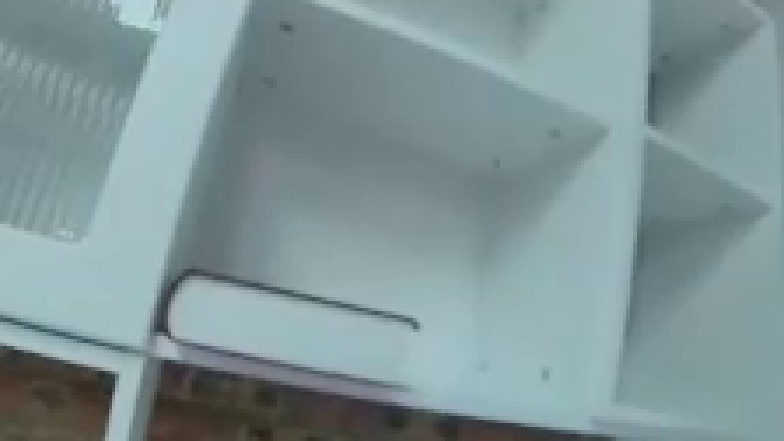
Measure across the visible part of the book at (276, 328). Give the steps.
True size ~ 17.0 cm
Edge pixels: (170, 305), (410, 357)
Size in the image = sqrt((410 - 170)**2 + (357 - 305)**2) = 246 px
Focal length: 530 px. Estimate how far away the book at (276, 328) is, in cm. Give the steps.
Depth = focal length * true size / size in the image = 530 * 17.0 / 246 = 36.6 cm
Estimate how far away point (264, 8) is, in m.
0.453
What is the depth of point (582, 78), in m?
0.622
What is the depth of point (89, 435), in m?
0.591
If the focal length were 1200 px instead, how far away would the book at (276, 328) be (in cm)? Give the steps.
Depth = focal length * true size / size in the image = 1200 * 17.0 / 246 = 82.9 cm
